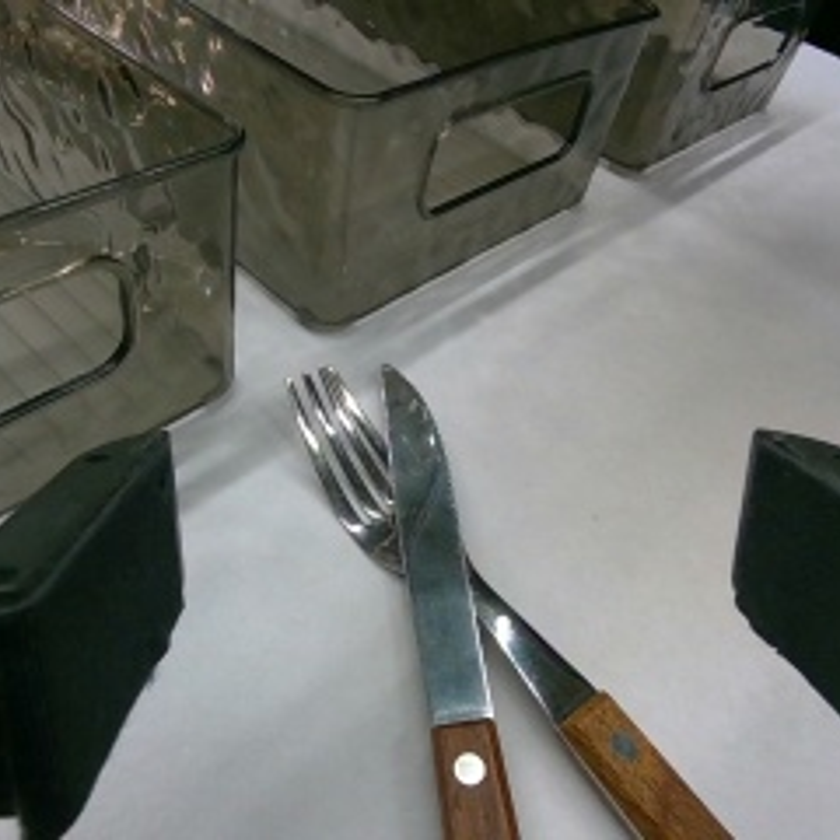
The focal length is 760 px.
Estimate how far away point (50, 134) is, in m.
0.226
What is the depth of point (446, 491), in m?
0.193
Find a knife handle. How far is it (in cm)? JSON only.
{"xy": [463, 747], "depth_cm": 14.8}
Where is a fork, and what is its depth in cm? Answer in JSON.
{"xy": [673, 803], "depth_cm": 14.5}
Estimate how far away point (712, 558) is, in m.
0.202
